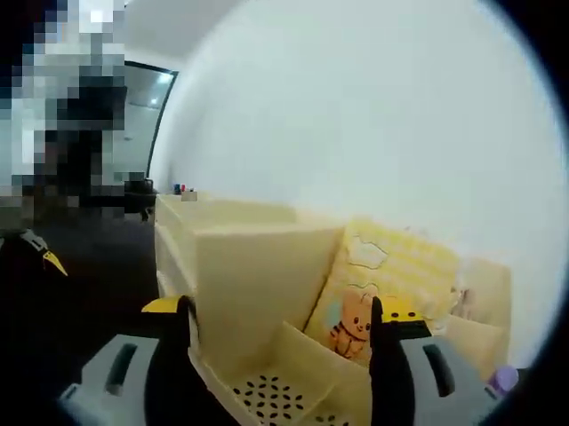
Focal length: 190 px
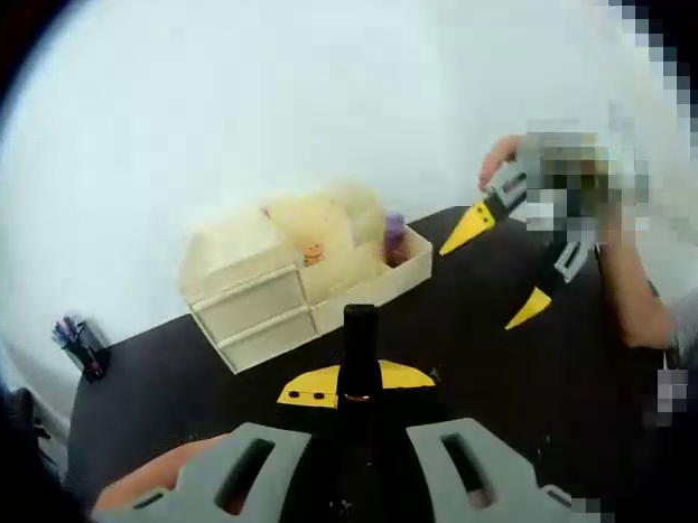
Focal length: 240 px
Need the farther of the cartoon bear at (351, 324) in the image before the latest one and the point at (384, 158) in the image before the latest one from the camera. From the camera's viewpoint, the farther of the cartoon bear at (351, 324) in the image before the latest one and the point at (384, 158) in the image before the latest one is the point at (384, 158) in the image before the latest one.
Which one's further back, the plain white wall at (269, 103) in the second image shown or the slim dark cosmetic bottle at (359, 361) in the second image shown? Of the plain white wall at (269, 103) in the second image shown and the slim dark cosmetic bottle at (359, 361) in the second image shown, the more remote from the camera is the plain white wall.
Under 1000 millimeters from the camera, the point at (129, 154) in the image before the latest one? no
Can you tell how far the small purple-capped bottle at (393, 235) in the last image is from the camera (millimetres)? The camera is separated from the small purple-capped bottle at (393, 235) in the last image by 370 millimeters.
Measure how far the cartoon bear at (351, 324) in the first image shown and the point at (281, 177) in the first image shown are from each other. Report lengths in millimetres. Taking depth into account, the cartoon bear at (351, 324) in the first image shown and the point at (281, 177) in the first image shown are 267 millimeters apart.
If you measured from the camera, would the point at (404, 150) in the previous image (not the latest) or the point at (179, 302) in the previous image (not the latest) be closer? Depth-wise, of the point at (404, 150) in the previous image (not the latest) and the point at (179, 302) in the previous image (not the latest), the nearer is the point at (179, 302) in the previous image (not the latest).
